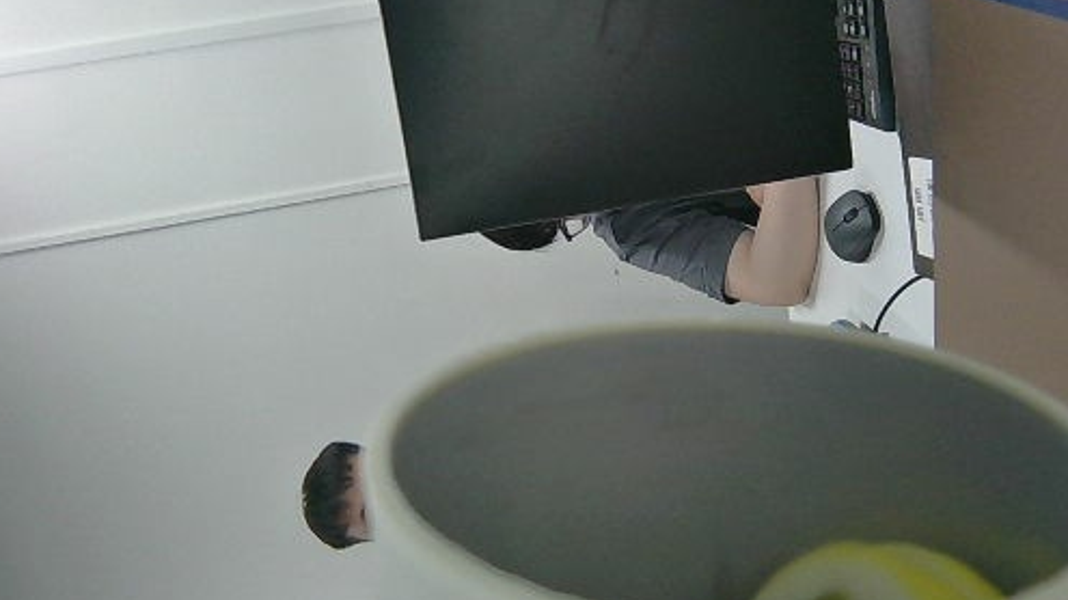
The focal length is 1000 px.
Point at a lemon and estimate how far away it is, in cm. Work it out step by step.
Position in the image: (844, 583)
Edges: (767, 584), (989, 584)
Span in pixels = 989 - 767 = 222 px
Actual span ~ 3.2 cm
Distance = focal length * actual span / span in pixels = 1000 * 3.2 / 222 = 14.4 cm
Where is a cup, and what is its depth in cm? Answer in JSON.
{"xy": [590, 493], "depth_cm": 15.1}
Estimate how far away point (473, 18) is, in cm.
67.4
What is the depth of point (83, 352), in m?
2.553
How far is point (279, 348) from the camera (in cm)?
264.4
